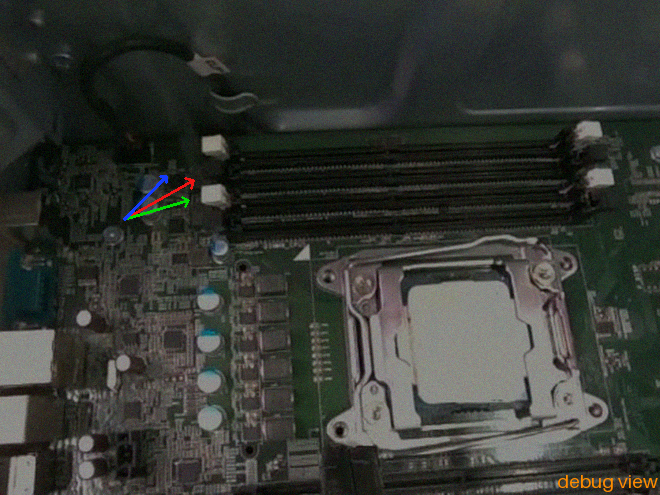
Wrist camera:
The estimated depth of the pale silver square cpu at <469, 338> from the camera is 8 inches.
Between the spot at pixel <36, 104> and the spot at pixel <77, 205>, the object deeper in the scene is the spot at pixel <77, 205>.
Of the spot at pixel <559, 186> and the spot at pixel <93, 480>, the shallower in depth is the spot at pixel <93, 480>.
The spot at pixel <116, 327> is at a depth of 8 inches.
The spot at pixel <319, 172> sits 9 inches from the camera.
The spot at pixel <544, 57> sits 8 inches from the camera.
